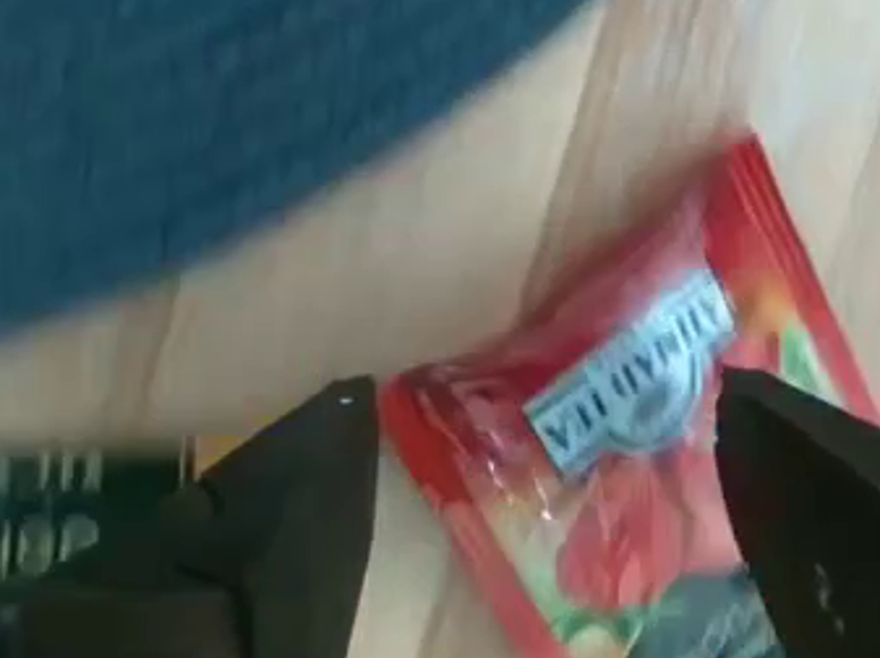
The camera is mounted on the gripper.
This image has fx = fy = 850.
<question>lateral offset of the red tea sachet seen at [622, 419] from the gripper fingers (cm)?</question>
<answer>right by 0.9 cm</answer>
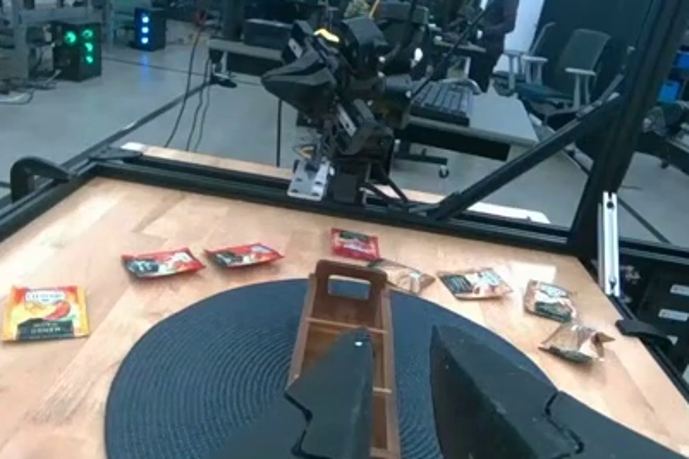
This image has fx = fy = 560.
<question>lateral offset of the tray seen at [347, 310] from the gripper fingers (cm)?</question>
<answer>left by 0.8 cm</answer>
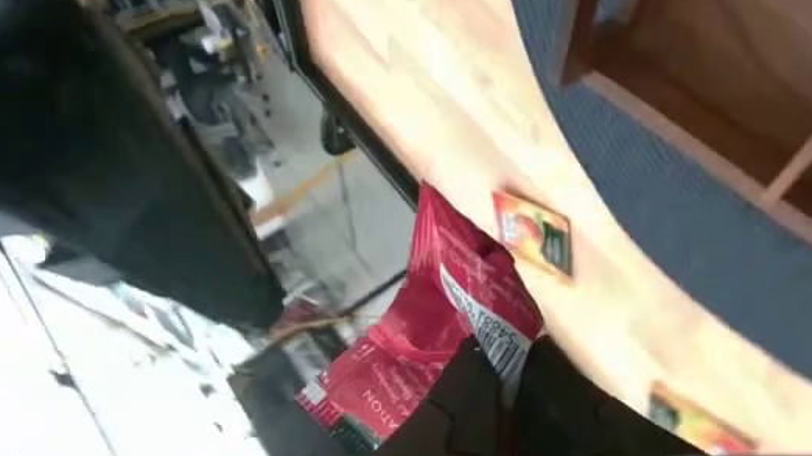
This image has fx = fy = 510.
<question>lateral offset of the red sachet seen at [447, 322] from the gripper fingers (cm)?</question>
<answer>left by 1.0 cm</answer>
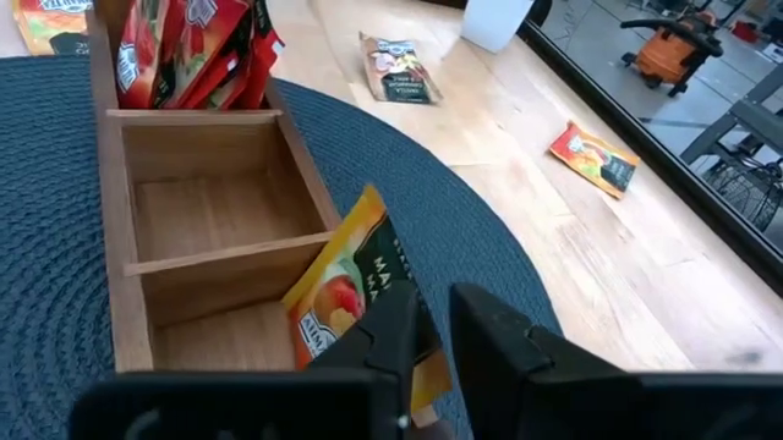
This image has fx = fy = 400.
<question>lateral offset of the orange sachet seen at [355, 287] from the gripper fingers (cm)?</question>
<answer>left by 2.3 cm</answer>
